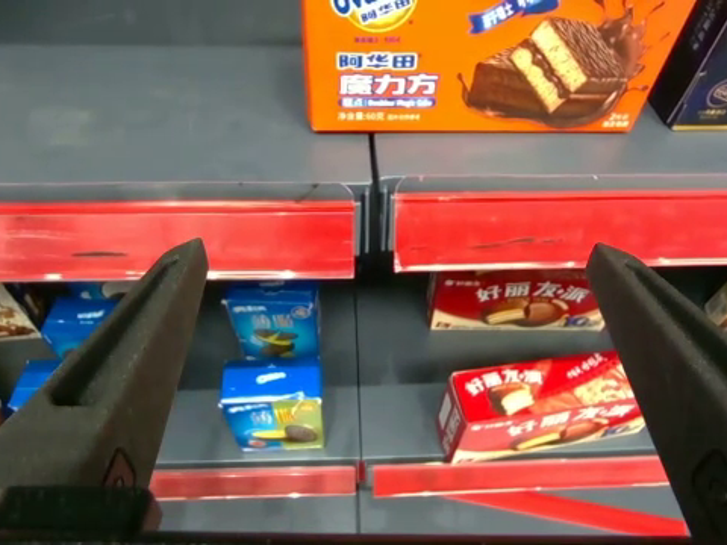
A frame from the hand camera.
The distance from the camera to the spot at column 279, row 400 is 47 cm.
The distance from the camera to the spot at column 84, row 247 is 24 cm.
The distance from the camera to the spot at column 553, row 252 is 25 cm.
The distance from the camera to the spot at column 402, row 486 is 57 cm.
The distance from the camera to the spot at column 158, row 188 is 24 cm.
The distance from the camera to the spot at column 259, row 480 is 56 cm.
